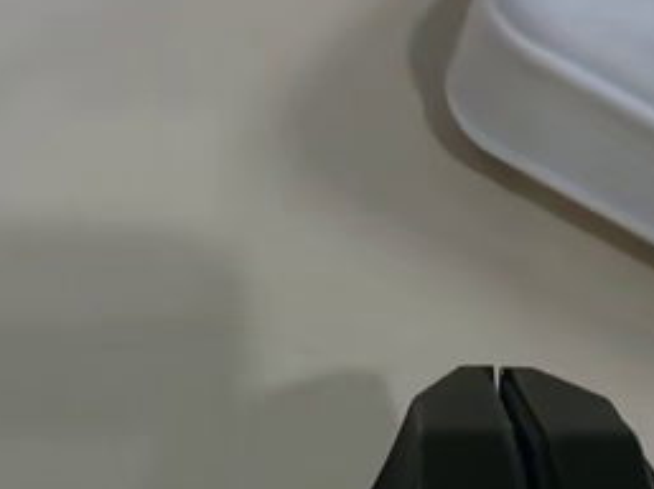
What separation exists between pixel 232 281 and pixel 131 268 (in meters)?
0.013

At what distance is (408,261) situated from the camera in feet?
0.453

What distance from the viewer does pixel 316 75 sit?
15.2 centimetres

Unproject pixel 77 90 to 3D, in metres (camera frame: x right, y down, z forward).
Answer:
(-0.034, -0.021, 0.147)

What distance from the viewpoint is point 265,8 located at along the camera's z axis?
15.8 centimetres

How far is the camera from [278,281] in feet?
0.440

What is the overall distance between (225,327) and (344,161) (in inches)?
1.22

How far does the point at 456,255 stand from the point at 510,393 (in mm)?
57

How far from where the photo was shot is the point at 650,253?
0.470 ft

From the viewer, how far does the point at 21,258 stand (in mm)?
133

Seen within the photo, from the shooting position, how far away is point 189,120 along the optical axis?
5.74 inches

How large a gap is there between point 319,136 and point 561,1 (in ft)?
0.127

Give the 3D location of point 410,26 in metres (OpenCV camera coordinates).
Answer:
(0.013, -0.033, 0.159)

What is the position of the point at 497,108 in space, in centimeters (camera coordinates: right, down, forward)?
(2.3, -1.8, 13.8)

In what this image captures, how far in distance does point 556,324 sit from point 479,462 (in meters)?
0.068

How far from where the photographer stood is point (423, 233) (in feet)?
0.461

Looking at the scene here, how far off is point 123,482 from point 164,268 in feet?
0.095

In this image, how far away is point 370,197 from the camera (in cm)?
14.2
